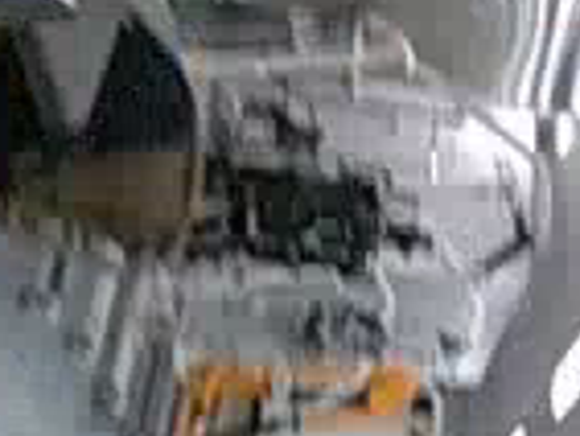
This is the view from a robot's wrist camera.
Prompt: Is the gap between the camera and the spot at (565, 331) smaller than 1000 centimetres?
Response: yes

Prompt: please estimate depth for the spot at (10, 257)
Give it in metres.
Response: approximately 3.223 metres

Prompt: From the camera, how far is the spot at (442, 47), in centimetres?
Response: approximately 486.6 centimetres

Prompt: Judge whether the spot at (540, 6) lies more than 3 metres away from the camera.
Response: yes

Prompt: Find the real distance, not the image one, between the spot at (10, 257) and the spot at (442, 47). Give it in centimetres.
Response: approximately 261.4 centimetres

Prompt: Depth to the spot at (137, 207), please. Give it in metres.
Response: approximately 2.086 metres

